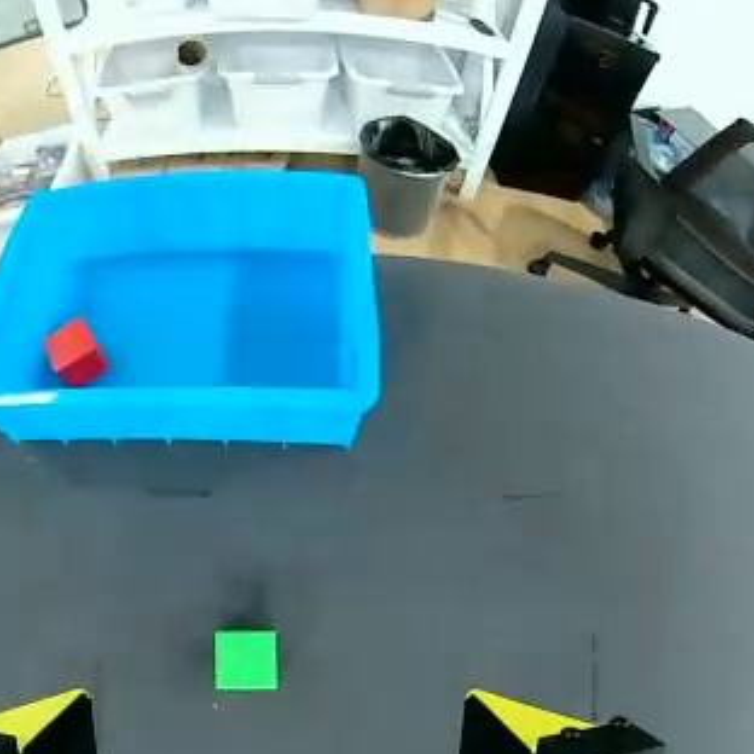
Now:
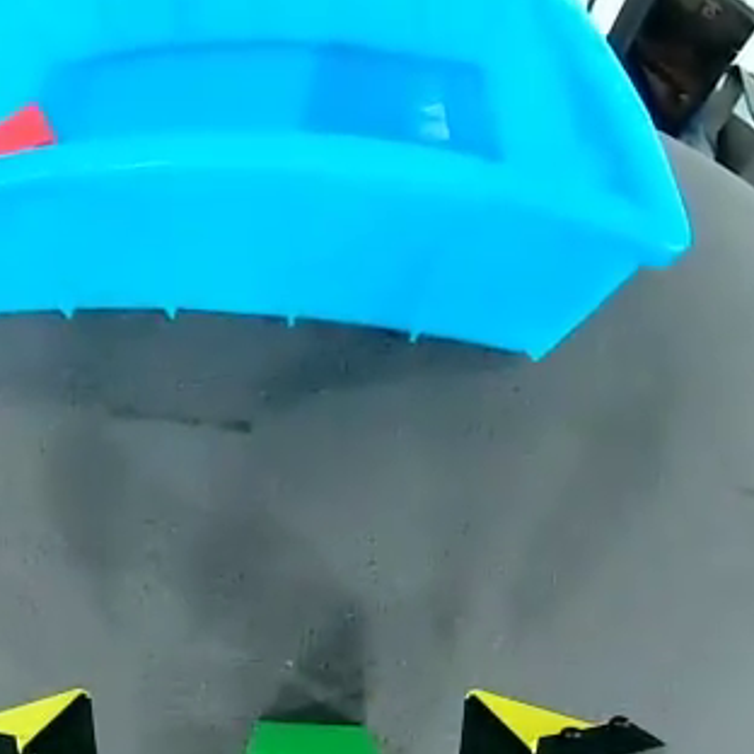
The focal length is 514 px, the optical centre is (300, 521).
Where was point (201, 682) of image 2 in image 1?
[195, 615]
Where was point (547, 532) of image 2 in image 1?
[356, 532]
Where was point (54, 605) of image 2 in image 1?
[120, 586]
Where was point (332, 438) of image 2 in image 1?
[248, 498]
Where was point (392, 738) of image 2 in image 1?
[288, 635]
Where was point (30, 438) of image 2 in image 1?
[102, 506]
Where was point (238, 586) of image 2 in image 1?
[209, 568]
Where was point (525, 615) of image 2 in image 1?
[348, 572]
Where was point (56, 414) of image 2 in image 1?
[115, 494]
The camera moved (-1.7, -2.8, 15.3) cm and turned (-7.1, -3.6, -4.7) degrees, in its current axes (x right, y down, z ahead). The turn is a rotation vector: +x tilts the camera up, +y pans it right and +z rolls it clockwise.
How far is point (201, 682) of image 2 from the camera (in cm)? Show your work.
In image 1: (195, 615)
Lens distortion: too large to triangulate
Depth: about 12.5 cm
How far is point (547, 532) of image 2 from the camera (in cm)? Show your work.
In image 1: (356, 532)
Lens distortion: too large to triangulate
Depth: about 12.7 cm
